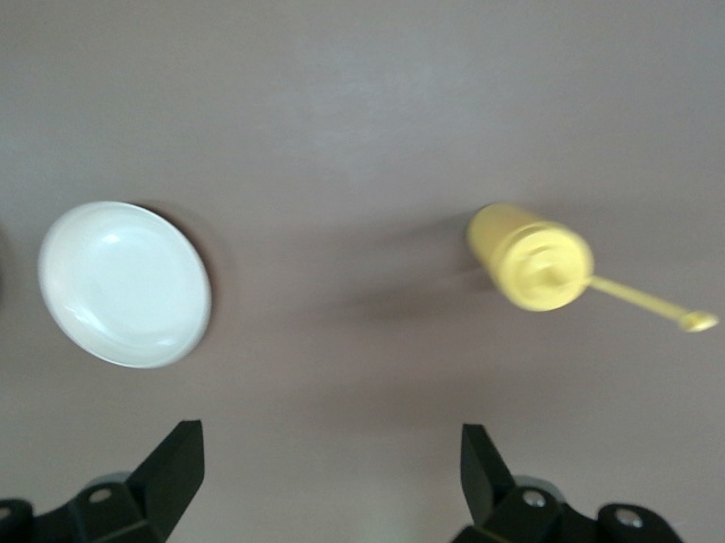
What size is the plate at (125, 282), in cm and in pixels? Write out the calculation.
Physical size ≈ 20.3 cm
Edges: (41, 284), (209, 284)
Apparent size = 209 - 41 = 168 px
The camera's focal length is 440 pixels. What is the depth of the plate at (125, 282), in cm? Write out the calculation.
Distance = focal length × physical size / apparent size = 440 × 20.3 / 168 = 53.2 cm
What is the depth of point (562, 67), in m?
0.423
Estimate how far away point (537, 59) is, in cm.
42.3
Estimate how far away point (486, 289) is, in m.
0.489
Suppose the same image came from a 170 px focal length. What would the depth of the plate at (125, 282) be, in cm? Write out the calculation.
Distance = focal length × physical size / apparent size = 170 × 20.3 / 168 = 20.5 cm
